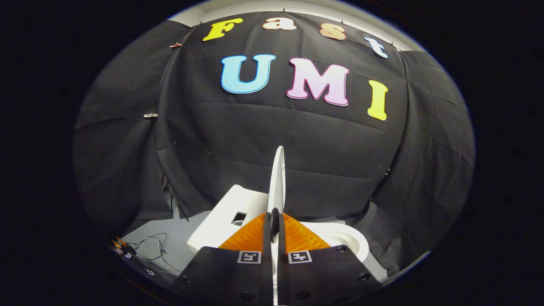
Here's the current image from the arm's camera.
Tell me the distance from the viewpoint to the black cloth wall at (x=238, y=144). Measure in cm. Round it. 84 centimetres.
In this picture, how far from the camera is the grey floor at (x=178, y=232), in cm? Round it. 74 centimetres.
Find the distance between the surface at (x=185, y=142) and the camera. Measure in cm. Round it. 84 centimetres.
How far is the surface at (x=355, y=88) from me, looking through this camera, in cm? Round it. 64 centimetres.
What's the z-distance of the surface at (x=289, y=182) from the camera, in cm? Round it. 92 centimetres.
